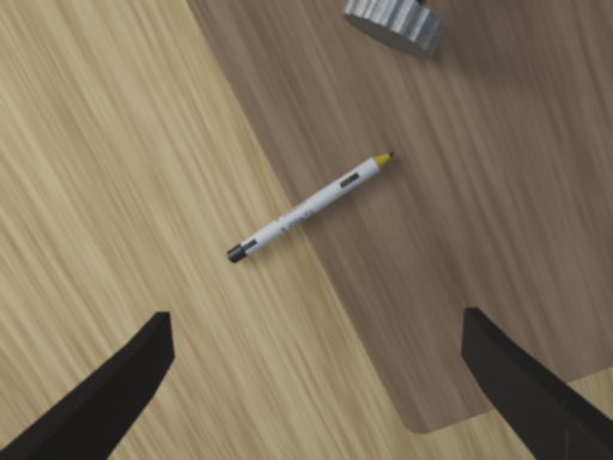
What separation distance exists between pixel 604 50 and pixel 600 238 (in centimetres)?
10.4

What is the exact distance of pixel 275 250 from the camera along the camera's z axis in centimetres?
27.2

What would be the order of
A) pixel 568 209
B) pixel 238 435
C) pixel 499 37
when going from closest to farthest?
pixel 499 37, pixel 568 209, pixel 238 435

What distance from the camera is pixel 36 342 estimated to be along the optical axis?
297 mm

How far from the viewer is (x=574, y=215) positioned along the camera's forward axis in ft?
0.849

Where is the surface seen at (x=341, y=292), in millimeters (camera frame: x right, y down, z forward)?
(22, 39, 278)

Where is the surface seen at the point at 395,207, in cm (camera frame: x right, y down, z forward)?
(5.2, -1.3, 26.2)

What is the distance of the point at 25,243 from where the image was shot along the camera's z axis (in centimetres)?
27.7

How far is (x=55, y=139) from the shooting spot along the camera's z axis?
0.258 meters

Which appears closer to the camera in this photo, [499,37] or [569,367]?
[499,37]

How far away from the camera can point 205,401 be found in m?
0.306

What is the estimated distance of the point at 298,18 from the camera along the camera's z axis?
0.234 metres

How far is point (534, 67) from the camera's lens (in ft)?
0.777

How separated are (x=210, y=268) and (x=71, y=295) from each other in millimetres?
93

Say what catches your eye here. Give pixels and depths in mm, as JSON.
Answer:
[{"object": "pen", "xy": [308, 207], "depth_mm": 254}]

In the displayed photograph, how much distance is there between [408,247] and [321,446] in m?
0.156

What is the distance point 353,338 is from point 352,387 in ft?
0.121
